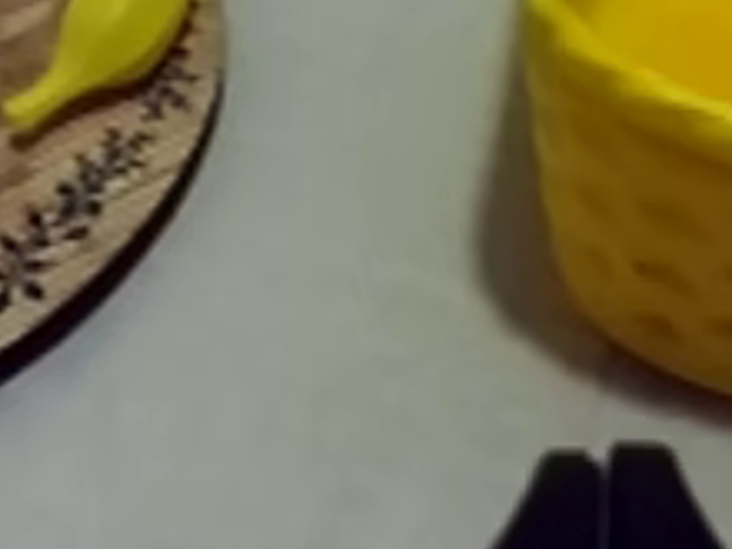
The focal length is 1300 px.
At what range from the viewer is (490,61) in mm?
419

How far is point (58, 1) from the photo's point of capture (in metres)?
0.425

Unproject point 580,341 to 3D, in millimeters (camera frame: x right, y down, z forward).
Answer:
(58, 18, 345)

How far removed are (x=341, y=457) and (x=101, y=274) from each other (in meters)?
0.086

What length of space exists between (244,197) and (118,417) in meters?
0.082

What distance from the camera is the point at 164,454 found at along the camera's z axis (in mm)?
316

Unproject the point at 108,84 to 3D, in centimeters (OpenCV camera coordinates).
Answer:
(-7.8, -5.5, 37.7)

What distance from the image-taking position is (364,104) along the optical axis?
40.2 centimetres

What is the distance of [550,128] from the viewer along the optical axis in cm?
29.5

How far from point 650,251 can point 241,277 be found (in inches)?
4.61

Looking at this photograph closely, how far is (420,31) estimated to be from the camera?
42.9 cm

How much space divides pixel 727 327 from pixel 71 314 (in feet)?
0.561

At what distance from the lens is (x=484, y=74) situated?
41.4cm

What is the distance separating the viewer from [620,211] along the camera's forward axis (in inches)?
11.41

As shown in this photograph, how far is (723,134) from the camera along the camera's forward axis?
0.252m

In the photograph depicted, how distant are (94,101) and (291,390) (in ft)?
0.382

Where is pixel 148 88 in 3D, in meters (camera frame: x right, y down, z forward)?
(-0.067, -0.055, 0.389)
